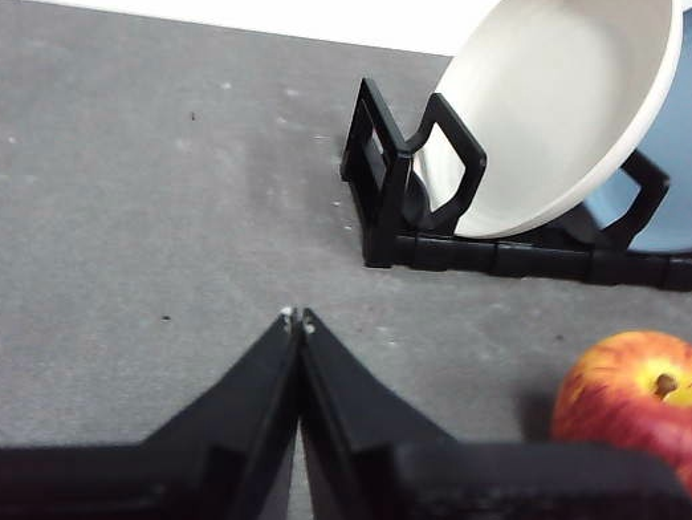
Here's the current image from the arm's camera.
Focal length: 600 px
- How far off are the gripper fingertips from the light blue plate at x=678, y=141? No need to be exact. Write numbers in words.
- four hundred two millimetres
